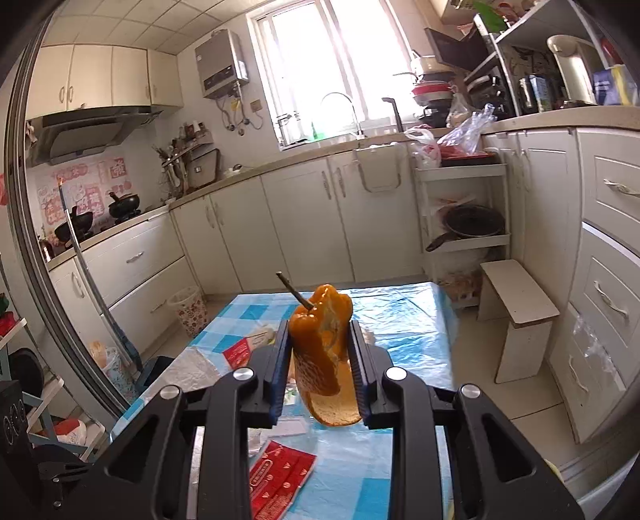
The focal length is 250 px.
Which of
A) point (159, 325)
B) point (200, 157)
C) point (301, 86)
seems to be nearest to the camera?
point (159, 325)

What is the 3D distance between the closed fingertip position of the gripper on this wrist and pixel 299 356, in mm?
26

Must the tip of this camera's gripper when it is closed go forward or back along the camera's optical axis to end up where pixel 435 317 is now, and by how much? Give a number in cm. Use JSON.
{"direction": "forward", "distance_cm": 25.1}

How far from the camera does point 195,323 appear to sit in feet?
4.141

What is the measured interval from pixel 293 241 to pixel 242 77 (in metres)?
1.311

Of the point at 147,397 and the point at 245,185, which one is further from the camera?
the point at 245,185

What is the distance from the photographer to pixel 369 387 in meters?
0.071

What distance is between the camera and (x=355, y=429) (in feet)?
0.778

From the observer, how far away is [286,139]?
1.634m

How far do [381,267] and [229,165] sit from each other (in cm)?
140.2

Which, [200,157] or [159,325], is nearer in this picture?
[159,325]

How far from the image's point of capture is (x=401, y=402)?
63mm

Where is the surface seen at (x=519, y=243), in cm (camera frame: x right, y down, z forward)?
(75.6, -9.3, 70.2)

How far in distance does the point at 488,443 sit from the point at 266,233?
1348 mm

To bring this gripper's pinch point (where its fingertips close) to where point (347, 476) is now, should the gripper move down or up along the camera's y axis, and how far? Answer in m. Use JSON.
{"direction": "down", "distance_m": 0.173}

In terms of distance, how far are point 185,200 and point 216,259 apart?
0.441m

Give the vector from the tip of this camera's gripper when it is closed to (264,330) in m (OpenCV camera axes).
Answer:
(-0.095, 0.068, 0.270)

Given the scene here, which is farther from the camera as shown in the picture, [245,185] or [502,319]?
[245,185]

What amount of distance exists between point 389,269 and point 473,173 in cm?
64.3

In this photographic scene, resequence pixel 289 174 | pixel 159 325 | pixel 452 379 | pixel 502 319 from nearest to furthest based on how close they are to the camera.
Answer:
pixel 452 379, pixel 502 319, pixel 289 174, pixel 159 325

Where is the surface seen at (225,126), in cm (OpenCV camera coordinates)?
(-74.2, -111.6, 159.5)

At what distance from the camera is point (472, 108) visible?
83.0 centimetres

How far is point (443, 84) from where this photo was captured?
0.916 m

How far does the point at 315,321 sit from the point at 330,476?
21.1 cm

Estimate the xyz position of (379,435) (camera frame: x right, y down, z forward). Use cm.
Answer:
(6.5, 18.4, 22.0)

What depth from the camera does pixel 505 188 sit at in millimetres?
707

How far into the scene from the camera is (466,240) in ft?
2.687
